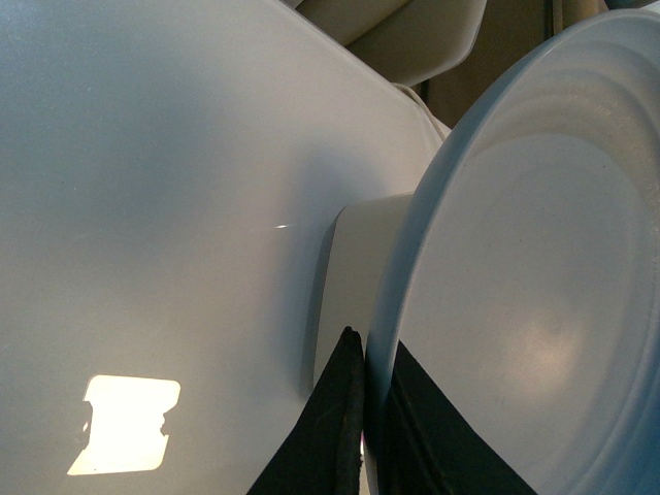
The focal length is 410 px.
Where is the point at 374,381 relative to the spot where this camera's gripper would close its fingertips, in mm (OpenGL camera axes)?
(0, -4, 20)

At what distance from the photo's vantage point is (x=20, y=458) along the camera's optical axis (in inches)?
11.35

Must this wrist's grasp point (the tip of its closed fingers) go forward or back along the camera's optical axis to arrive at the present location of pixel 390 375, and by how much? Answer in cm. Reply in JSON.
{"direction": "back", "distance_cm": 2.0}

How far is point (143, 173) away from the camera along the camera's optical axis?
0.361 metres

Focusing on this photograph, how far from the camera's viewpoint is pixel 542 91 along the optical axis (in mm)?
121

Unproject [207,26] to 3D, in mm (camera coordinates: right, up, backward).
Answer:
(-123, 229, -412)

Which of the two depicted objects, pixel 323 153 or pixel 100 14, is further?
pixel 323 153

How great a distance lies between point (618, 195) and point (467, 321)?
9.2 cm

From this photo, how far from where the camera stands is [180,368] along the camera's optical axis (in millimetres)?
365

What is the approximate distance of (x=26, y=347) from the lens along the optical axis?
29.6 centimetres

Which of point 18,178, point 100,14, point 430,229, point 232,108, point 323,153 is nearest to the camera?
point 430,229

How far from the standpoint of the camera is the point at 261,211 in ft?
1.419

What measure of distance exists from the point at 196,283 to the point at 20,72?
21.1 cm

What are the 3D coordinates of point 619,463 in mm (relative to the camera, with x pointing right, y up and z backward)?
(126, -91, -177)

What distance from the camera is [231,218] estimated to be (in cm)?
41.1

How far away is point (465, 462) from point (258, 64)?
0.463 meters

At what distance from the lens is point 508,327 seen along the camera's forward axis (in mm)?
135

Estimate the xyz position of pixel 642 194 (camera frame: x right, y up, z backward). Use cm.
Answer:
(12.9, 2.4, -16.8)

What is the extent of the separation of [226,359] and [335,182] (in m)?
0.242

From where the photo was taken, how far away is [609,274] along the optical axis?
16.6 cm

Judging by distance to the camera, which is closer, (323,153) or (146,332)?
(146,332)

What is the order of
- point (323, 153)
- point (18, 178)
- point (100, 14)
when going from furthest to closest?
1. point (323, 153)
2. point (100, 14)
3. point (18, 178)

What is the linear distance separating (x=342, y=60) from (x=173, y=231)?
12.65 inches

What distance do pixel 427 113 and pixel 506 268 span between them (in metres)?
0.550

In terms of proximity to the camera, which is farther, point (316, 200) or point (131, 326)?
point (316, 200)

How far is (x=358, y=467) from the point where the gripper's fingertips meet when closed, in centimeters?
3.8

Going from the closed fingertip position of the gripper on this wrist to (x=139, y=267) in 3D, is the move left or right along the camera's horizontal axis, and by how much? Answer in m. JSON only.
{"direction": "left", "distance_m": 0.172}
